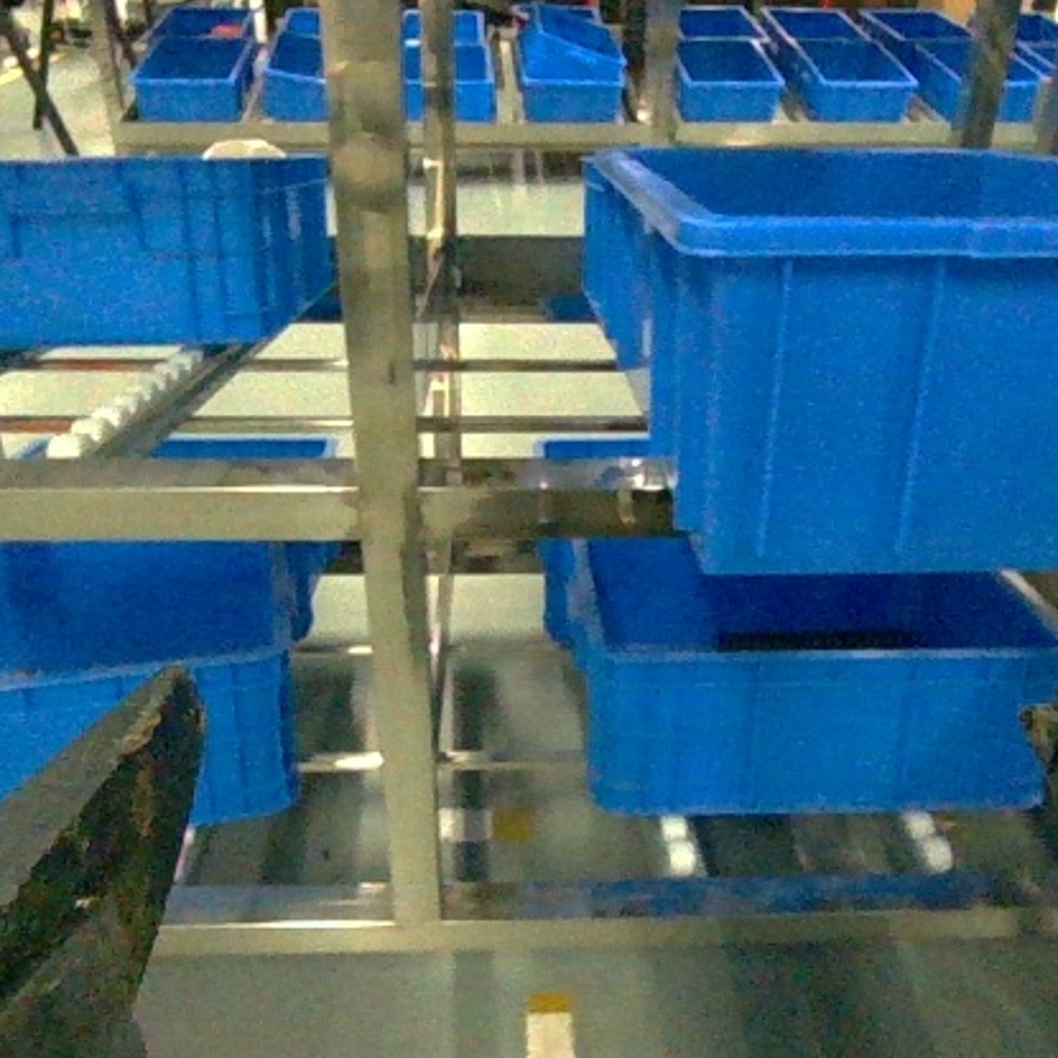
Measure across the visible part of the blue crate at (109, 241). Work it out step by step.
Real size ≈ 15.8 cm
Edge pixels: (108, 159), (111, 342)
Size in the image = sqrt((111 - 108)^2 + (342 - 159)^2) = 183 px
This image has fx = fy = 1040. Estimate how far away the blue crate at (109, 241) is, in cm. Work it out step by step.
Distance from the camera = focal length * real size / size in the image = 1040 * 15.8 / 183 = 89.8 cm
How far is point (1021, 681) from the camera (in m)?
0.901
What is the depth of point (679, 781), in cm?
89.1
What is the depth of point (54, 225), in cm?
88.2
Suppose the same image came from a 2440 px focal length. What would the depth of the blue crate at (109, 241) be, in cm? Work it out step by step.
Distance from the camera = focal length * real size / size in the image = 2440 * 15.8 / 183 = 210.7 cm
